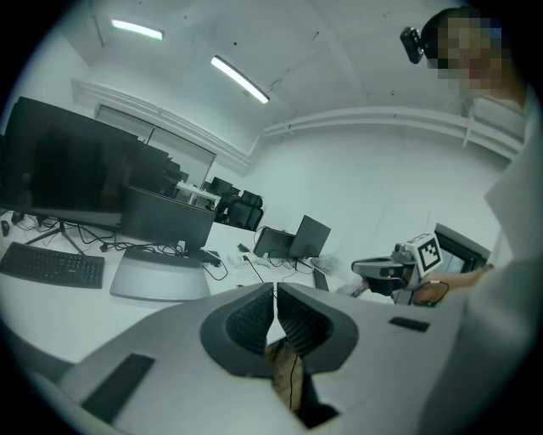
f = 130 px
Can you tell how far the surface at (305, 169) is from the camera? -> It's about 7.3 ft away.
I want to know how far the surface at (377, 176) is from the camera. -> About 4.5 ft from the camera.
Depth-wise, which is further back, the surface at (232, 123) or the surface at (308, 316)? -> The surface at (232, 123).
